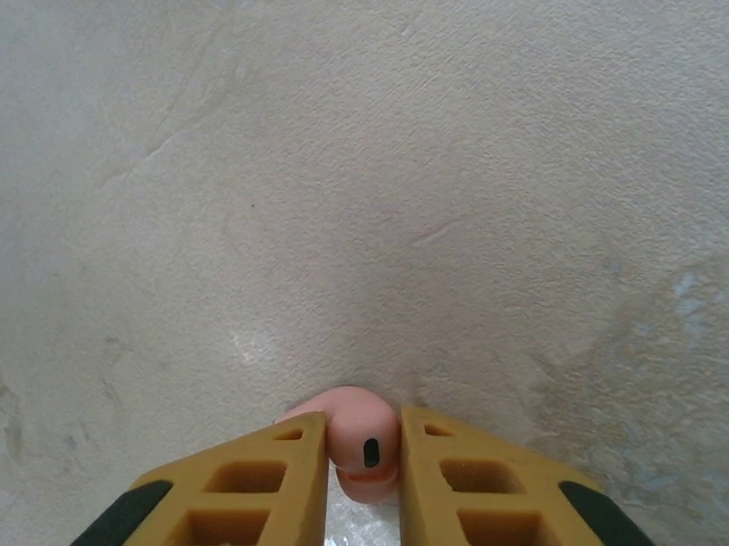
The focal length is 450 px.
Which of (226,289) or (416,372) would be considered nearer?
(416,372)

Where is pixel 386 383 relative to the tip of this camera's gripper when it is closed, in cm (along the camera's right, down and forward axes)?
(0.5, -0.9, 0.4)

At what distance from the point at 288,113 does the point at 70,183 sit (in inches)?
3.30

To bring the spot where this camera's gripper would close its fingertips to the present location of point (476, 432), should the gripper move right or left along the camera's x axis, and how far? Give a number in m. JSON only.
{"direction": "right", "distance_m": 0.020}

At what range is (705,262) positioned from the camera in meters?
0.076

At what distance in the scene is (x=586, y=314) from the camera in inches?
3.27

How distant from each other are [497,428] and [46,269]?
0.484 ft

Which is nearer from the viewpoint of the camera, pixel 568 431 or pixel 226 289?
pixel 568 431

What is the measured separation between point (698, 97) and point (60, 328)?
0.175 metres

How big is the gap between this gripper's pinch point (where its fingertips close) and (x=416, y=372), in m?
0.016

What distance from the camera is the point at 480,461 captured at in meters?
0.071

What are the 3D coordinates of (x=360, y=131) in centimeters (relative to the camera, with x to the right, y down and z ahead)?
(0.0, -3.2, 10.3)

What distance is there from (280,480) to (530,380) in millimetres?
49

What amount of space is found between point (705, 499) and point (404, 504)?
0.164 ft

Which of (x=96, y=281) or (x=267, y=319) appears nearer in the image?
(x=267, y=319)

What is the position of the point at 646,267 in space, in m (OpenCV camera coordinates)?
(0.051, 0.000, 0.079)

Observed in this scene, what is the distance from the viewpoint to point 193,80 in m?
0.125

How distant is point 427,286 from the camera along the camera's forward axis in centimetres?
9.5

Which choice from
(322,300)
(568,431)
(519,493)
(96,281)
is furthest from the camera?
(96,281)

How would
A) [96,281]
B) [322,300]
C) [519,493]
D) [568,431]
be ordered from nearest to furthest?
[519,493] < [568,431] < [322,300] < [96,281]

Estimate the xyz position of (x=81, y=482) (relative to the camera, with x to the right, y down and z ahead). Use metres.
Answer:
(-0.085, 0.065, 0.136)

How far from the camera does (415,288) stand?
96 millimetres

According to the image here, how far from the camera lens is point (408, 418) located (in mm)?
86

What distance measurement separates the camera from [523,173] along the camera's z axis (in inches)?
3.49

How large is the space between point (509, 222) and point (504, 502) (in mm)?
51

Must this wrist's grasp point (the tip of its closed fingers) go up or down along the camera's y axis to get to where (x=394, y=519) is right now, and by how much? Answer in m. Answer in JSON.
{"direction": "down", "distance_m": 0.020}

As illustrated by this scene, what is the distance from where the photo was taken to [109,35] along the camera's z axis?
0.460ft
